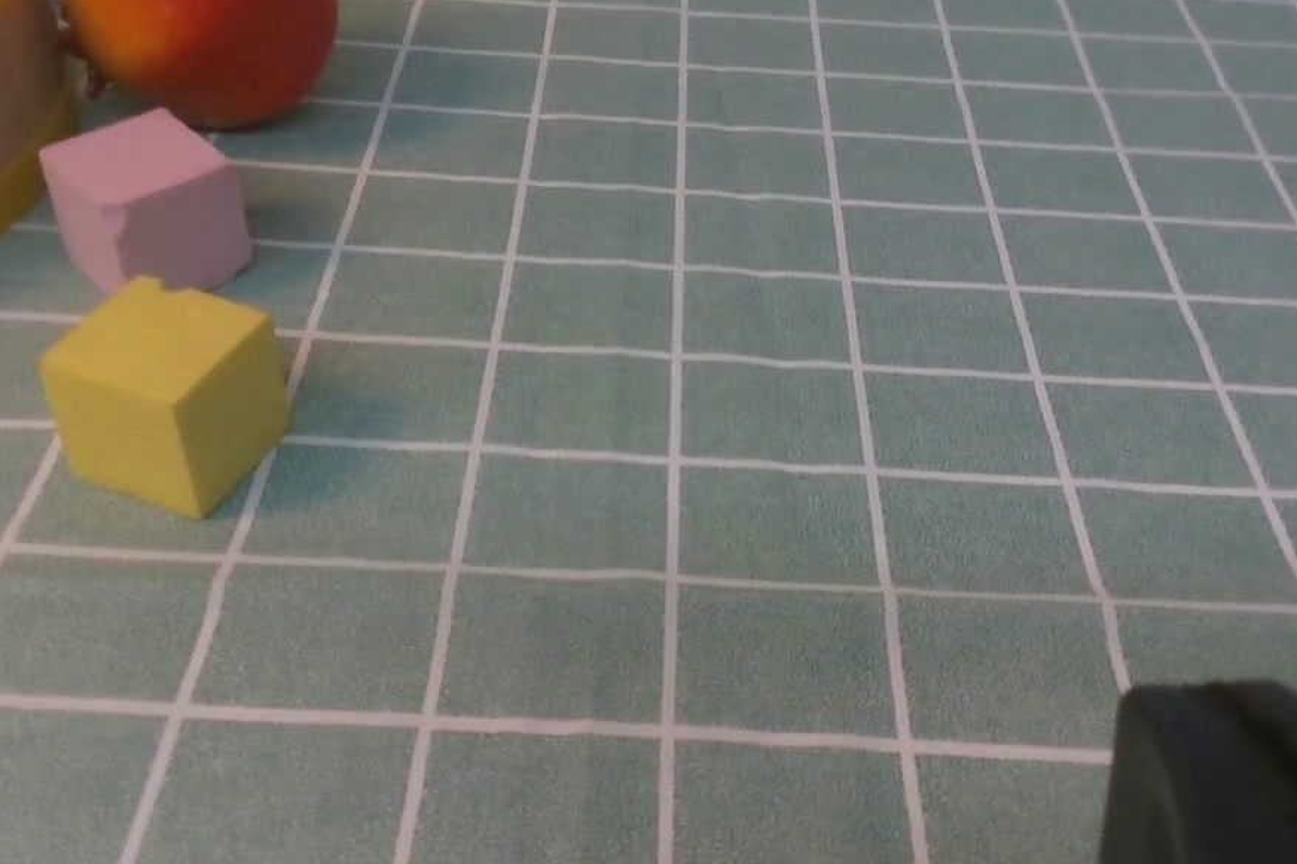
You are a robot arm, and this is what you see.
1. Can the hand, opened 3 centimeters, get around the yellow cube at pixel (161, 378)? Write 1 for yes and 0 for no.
0
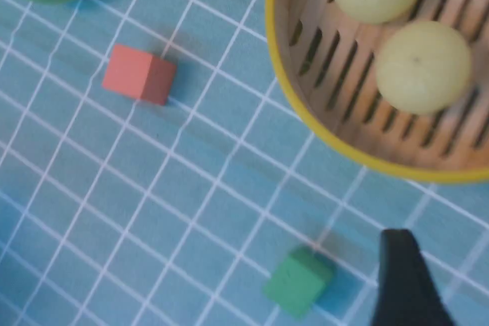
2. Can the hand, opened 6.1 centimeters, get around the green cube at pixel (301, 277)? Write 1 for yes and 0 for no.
1
